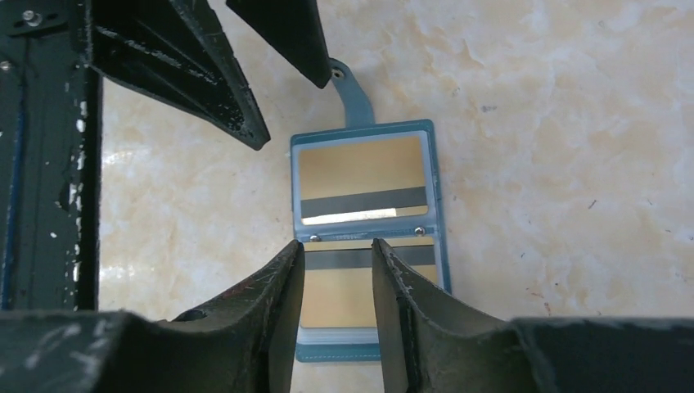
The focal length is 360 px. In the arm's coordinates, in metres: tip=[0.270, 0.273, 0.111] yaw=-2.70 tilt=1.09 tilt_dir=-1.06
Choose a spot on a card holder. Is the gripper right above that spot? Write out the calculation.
Card holder: pixel (365, 165)
Going straight down, the gripper lands at: (357, 258)
Gap right in the image ≈ 0.005 m
Gap up in the image ≈ 0.063 m
Image right, in the arm's axes = (cos(yaw), sin(yaw)) = (cos(-2.70), sin(-2.70)) = (-0.904, -0.427)
Image up, in the arm's axes = (-sin(yaw), cos(yaw)) = (0.427, -0.904)
Move = gap right × image right + gap up × image up = 0.005 × (-0.904, -0.427) + 0.063 × (0.427, -0.904) = (0.022, -0.059) m
New position = tip + move = (0.270, 0.273) + (0.022, -0.059) = (0.292, 0.214) m
Length of the move = √(0.022² + (-0.059)²) = 0.063 m
Lined up (within 0.02 m)? 0.063 ≥ 0.02, so no
